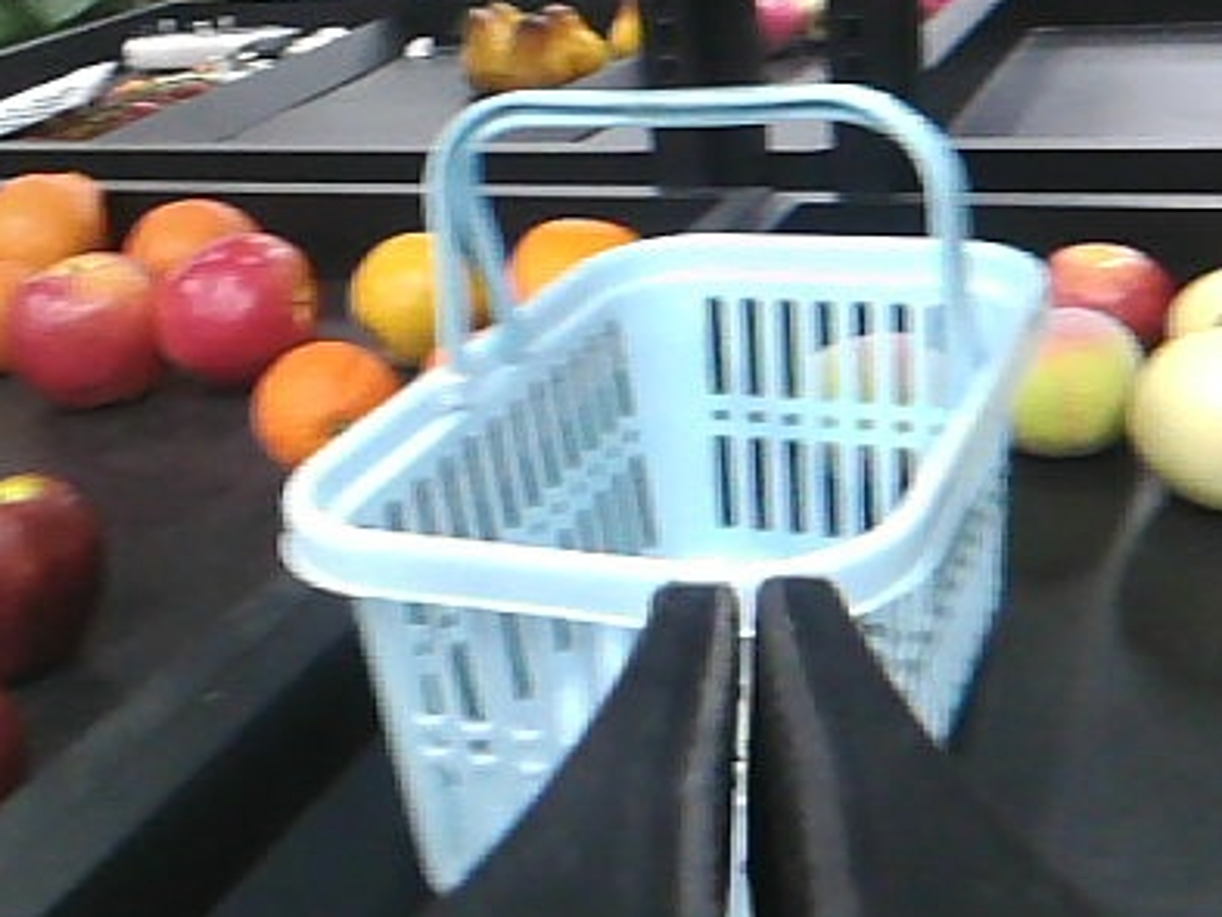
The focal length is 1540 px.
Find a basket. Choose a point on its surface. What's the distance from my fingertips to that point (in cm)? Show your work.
Where the fingertips would meet: at (736, 694), depth ≈ 12.0 cm
Basket: at (716, 405), depth ≈ 67.4 cm
Ahead = object depth - fingertip depth = 67.4 - 12.0 = 55.4 cm
Right of the fingertips ≈ -0.8 cm
Down from the fingertips ≈ 1.2 cm
Distance = √(ahead² + right² + down²) = √(55.4² + (-0.8)² + 1.2²) = 55.4 cm
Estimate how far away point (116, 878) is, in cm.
45.2
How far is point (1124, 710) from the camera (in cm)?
57.0
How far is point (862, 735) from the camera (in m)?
0.091
